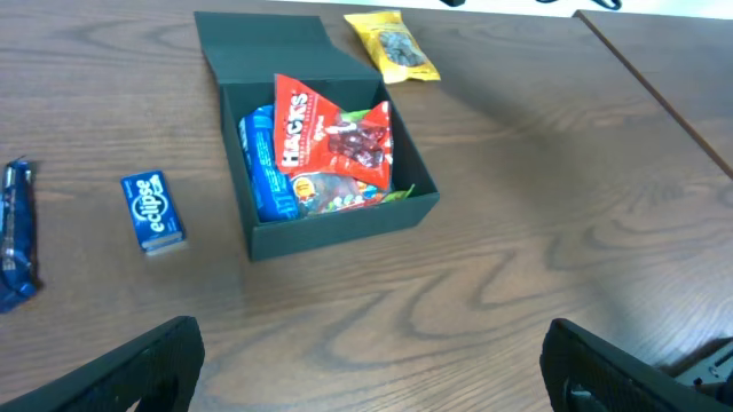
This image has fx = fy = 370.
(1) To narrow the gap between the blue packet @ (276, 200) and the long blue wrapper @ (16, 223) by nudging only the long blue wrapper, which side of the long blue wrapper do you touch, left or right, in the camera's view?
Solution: left
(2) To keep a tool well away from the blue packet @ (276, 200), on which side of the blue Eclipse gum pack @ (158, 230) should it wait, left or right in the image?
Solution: left
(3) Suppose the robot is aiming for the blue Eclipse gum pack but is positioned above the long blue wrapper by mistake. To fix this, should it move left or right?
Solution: right
